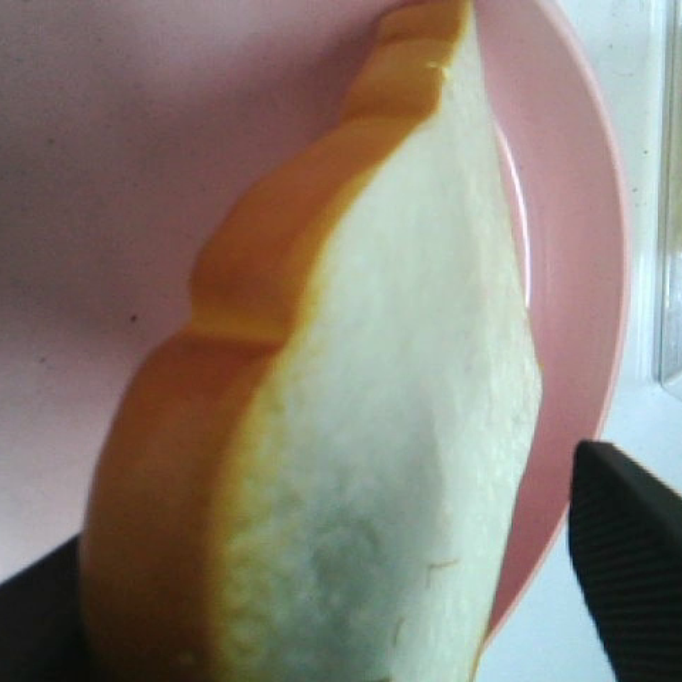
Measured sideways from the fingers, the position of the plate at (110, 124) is 50 mm to the left.
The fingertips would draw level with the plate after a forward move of 27 mm.
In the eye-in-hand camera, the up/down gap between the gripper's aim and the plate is 59 mm up.
